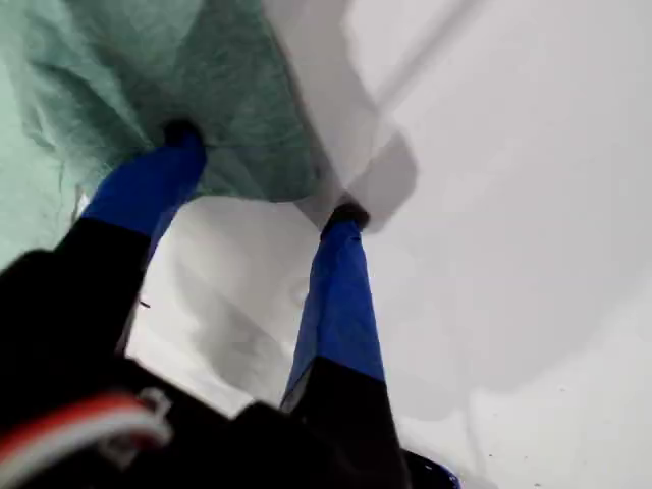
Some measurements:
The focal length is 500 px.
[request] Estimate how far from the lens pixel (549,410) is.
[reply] around 23.4 cm
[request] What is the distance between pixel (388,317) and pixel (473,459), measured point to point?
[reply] around 12.0 cm
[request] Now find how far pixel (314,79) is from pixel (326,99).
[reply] around 0.7 cm
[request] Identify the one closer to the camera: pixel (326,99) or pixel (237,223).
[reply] pixel (326,99)
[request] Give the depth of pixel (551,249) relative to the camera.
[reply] around 17.5 cm
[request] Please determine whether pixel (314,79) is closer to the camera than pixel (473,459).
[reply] yes
